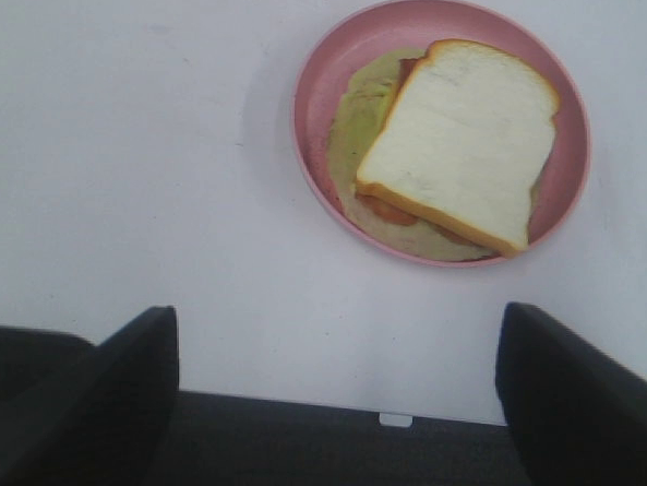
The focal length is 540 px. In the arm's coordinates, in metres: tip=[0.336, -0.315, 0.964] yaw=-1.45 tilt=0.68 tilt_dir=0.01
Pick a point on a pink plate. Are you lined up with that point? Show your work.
Pink plate: at (318, 126)
Where the gripper would land if it went straight down: (295, 368)
Gap right in the picture ≈ 0.012 m
Gap up in the picture ≈ 0.166 m
Picture right, in the arm's axes = (cos(yaw), sin(yaw)) = (cos(-1.45), sin(-1.45)) = (0.121, -0.993)
Picture up, in the arm's axes = (-sin(yaw), cos(yaw)) = (0.993, 0.121)
Move = gap right × picture right + gap up × picture up = 0.012 × (0.121, -0.993) + 0.166 × (0.993, 0.121) = (0.166, 0.008) m
Goal = tip + move = (0.336, -0.315) + (0.166, 0.008) = (0.502, -0.307) m
Length of the move = √(0.166² + 0.008²) = 0.166 m
Lined up (within 0.02 m)? 0.166 ≥ 0.02, so no
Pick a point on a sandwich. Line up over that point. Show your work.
Sandwich: at (460, 142)
Where the gripper would land if it went straight down: (295, 368)
Gap right in the picture ≈ 0.098 m
Gap up in the picture ≈ 0.135 m
Picture right, in the arm's axes = (cos(yaw), sin(yaw)) = (cos(-1.45), sin(-1.45)) = (0.121, -0.993)
Picture up, in the arm's axes = (-sin(yaw), cos(yaw)) = (0.993, 0.121)
Move = gap right × picture right + gap up × picture up = 0.098 × (0.121, -0.993) + 0.135 × (0.993, 0.121) = (0.146, -0.081) m
Goal = tip + move = (0.336, -0.315) + (0.146, -0.081) = (0.482, -0.396) m
Length of the move = √(0.146² + (-0.081)²) = 0.167 m
Lined up to begin with (within 0.02 m)? 0.167 ≥ 0.02, so no
